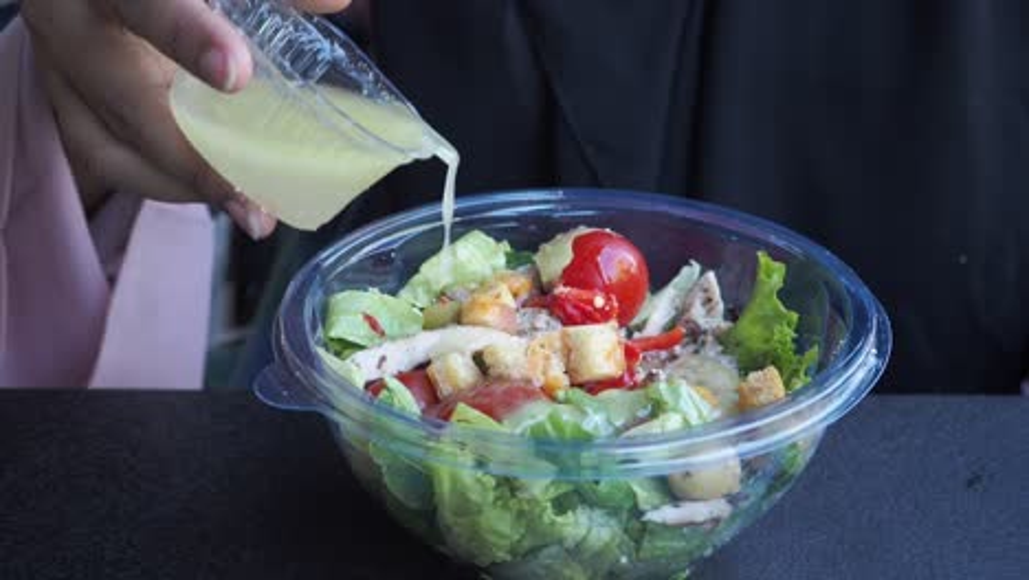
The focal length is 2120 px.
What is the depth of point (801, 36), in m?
0.873
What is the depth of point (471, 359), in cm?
64.5
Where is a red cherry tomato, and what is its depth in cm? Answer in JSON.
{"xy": [489, 400], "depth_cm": 60.7}
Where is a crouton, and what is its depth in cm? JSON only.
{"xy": [706, 480], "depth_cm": 58.5}
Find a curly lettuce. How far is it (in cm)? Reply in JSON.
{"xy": [770, 330], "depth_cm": 66.8}
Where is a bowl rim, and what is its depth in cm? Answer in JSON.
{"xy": [660, 447], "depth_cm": 57.2}
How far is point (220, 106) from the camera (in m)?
0.684
